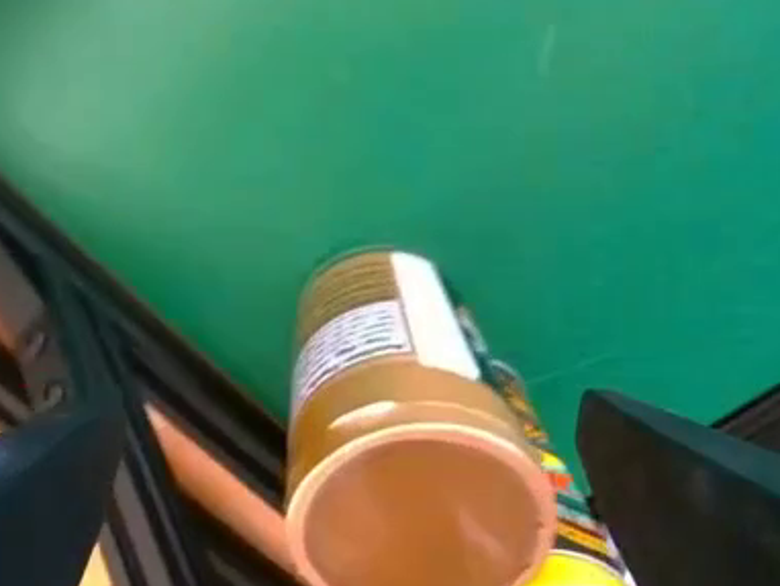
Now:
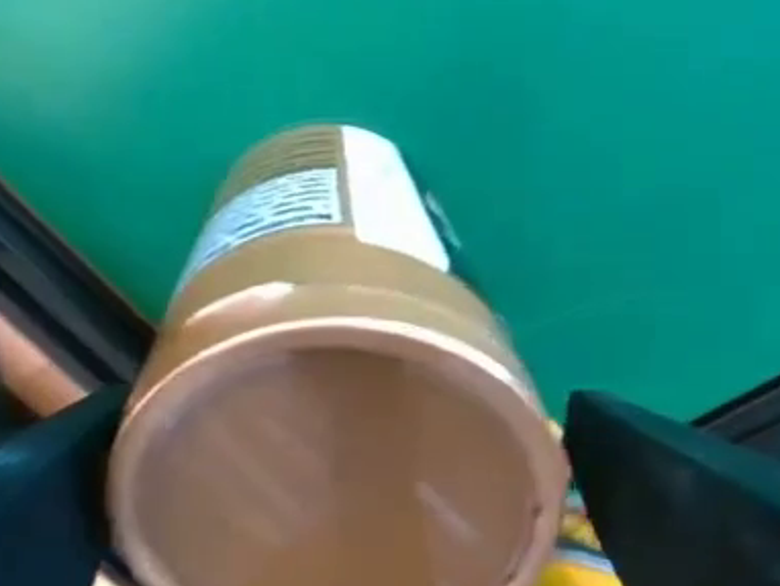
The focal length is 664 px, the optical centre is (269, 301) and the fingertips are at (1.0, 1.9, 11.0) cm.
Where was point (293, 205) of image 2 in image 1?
[375, 335]
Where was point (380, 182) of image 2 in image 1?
[428, 310]
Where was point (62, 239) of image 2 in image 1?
[192, 347]
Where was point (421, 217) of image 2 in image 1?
[458, 336]
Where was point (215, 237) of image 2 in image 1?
[324, 357]
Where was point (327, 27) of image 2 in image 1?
[377, 183]
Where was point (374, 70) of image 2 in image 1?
[412, 209]
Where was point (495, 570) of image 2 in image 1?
[512, 564]
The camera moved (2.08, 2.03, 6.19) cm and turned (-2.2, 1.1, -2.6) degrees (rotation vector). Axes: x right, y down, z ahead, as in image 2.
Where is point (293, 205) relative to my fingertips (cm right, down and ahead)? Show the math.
In image 1: (375, 335)
Lens distortion: small
With the camera's turn undone = (375, 335) rotated by (2.2, -1.1, 2.6) degrees = (361, 314)
Shift in y = 314 - 205 = 109 px
Pixels from centre = 314 - 301 = 13 px
Depth = (focal length * move down - pixels from centre * move ahead) / shift = (664 * 2.03 - 13 * 6.19) / 109 = (1347.92 - 80.47) / 109 = 1267.45 / 109 = 11.6 cm
Right of the camera = (x - centre x) * depth / focal length = (293 - 269) * 11.6 / 664 = 0.4 cm
Down from the camera = (y - centre y) * depth / focal length = (205 - 301) * 11.6 / 664 = -1.7 cm
Offset = (right, down, depth) - fingertips = (0.4, -1.7, 11.6) - (1.0, 1.9, 11.0) = (-0.6, -3.6, 0.6) cm
If I closed now, would that point be between the fingertips? no
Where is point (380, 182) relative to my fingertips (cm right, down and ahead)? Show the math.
In image 1: (428, 310)
Lens distortion: small
With the camera's turn undone = (428, 310) rotated by (2.2, -1.1, 2.6) degrees = (415, 291)
Shift in y = 291 - 182 = 109 px
Pixels from centre = 291 - 301 = -10 px
Depth = (focal length * move down - pixels from centre * move ahead) / shift = (664 * 2.03 - (-10) * 6.19) / 109 = (1347.92 - (-61.9)) / 109 = 1409.82 / 109 = 12.9 cm
Right of the camera = (x - centre x) * depth / focal length = (380 - 269) * 12.9 / 664 = 2.2 cm
Down from the camera = (y - centre y) * depth / focal length = (182 - 301) * 12.9 / 664 = -2.3 cm
Offset = (right, down, depth) - fingertips = (2.2, -2.3, 12.9) - (1.0, 1.9, 11.0) = (1.2, -4.2, 1.9) cm
If I closed now, would that point be between the fingertips? no
